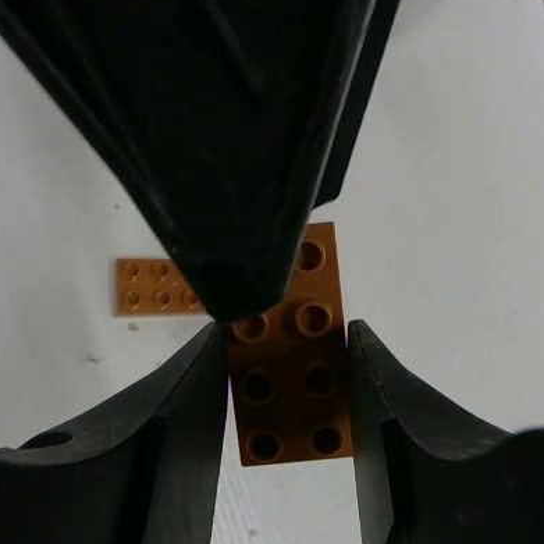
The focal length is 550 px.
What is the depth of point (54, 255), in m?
0.294
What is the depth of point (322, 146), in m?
0.078
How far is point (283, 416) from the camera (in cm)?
14.2
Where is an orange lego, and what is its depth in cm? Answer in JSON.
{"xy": [153, 287], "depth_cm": 30.5}
